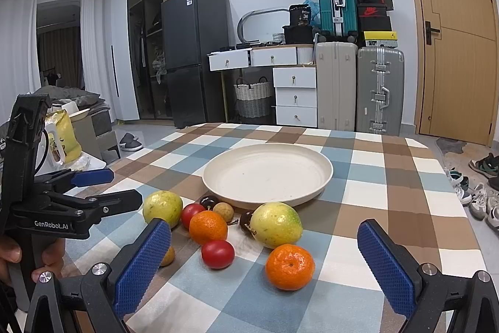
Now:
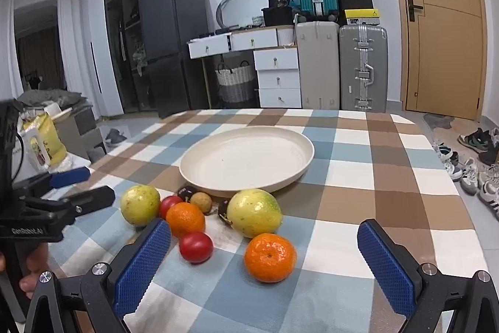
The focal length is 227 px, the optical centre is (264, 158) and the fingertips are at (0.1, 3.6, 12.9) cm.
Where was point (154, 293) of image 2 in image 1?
[172, 296]
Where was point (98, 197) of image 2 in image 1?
[125, 200]
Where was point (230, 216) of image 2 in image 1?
[253, 227]
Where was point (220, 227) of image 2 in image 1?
[241, 237]
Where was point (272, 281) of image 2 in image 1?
[291, 289]
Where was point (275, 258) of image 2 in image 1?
[295, 268]
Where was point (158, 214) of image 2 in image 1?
[179, 220]
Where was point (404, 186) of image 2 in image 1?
[416, 207]
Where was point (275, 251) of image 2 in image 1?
[296, 261]
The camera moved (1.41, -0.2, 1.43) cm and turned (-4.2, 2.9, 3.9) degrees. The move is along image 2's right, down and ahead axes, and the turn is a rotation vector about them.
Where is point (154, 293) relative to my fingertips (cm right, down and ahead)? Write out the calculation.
Same point in image 1: (172, 296)
Lens distortion: too large to triangulate
Depth ≈ 16.6 cm
Right of the camera ≈ -10.3 cm
Down from the camera ≈ 12.6 cm
From the fingertips = (right, down, depth) − fingertips = (-10.3, 12.6, 16.6) − (0.1, 3.6, 12.9) = (-10.4, 9.0, 3.7) cm
Would the fingertips close on that exact spot? no
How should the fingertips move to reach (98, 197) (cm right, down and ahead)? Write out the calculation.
Same point in image 1: (125, 200)
Lens distortion: too large to triangulate
Depth ≈ 14.8 cm
Right of the camera ≈ -13.7 cm
Down from the camera ≈ 3.2 cm
From the fingertips = (right, down, depth) − fingertips = (-13.7, 3.2, 14.8) − (0.1, 3.6, 12.9) = (-13.8, -0.4, 1.9) cm
Would the fingertips close on that exact spot? no
